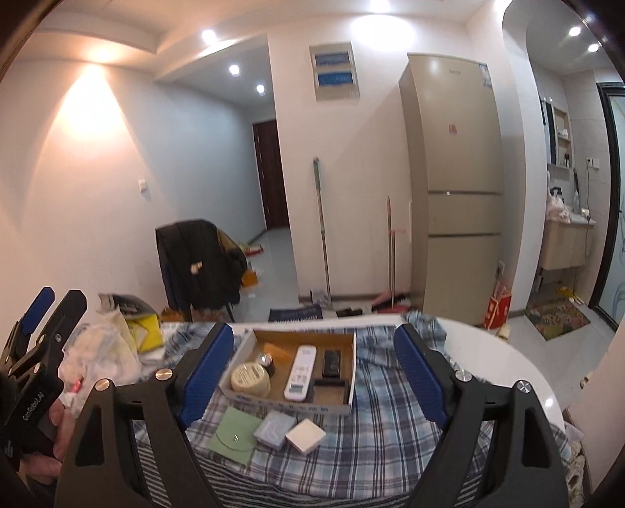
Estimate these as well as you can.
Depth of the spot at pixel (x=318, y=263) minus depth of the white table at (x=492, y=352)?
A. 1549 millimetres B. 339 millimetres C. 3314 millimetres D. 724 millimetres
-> A
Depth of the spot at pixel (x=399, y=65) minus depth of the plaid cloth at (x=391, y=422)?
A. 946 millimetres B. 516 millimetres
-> A
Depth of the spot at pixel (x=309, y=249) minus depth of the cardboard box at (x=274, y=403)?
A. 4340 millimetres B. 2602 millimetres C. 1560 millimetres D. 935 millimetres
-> C
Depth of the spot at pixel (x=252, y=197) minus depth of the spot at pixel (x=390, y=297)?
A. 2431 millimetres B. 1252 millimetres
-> A
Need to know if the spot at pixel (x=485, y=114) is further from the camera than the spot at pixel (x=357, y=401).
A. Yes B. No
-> A
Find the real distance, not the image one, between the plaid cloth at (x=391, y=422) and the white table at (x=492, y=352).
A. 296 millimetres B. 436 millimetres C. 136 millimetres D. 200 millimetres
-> A
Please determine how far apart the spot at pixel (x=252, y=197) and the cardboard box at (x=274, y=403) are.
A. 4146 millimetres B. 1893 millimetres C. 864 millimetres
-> A
